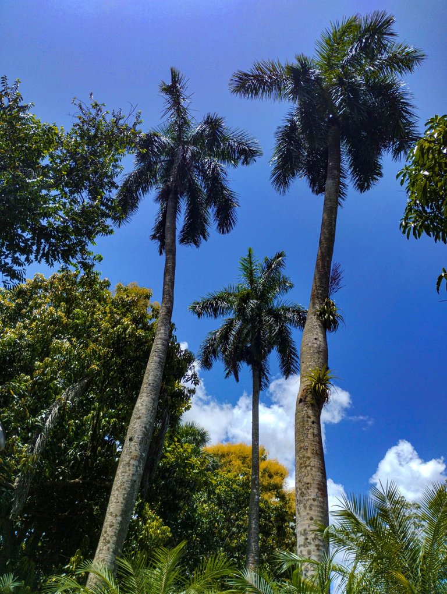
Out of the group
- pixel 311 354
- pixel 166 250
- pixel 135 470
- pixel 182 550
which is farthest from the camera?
pixel 166 250

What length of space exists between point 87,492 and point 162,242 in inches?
339

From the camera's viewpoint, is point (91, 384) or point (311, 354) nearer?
point (311, 354)

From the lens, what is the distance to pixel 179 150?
45.5 ft

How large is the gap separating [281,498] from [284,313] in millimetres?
10726

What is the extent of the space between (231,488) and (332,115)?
59.2 ft

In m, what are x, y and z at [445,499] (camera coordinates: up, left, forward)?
(-2.21, -2.42, 4.60)

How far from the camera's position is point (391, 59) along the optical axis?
11383mm

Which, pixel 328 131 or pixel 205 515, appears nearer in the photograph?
pixel 328 131

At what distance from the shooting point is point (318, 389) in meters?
6.71

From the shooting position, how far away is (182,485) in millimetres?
13070

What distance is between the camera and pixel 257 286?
21188mm

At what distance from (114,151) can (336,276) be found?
20.1 ft

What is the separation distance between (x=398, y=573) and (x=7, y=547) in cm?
1090

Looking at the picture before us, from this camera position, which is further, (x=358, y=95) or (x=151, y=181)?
(x=151, y=181)

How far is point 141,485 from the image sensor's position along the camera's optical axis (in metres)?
11.4

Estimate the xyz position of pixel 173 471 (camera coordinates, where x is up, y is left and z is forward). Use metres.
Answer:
(-5.40, 1.54, 13.06)

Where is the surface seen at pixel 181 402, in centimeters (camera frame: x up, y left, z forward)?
(-323, 130, 1297)

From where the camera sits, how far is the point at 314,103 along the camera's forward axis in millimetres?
11109

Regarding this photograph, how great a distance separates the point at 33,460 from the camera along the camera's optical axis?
9.13 meters

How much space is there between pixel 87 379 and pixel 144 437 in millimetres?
3494

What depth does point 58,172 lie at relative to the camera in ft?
31.3

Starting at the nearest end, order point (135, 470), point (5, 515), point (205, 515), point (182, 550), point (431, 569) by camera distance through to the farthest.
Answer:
point (431, 569) → point (182, 550) → point (135, 470) → point (5, 515) → point (205, 515)
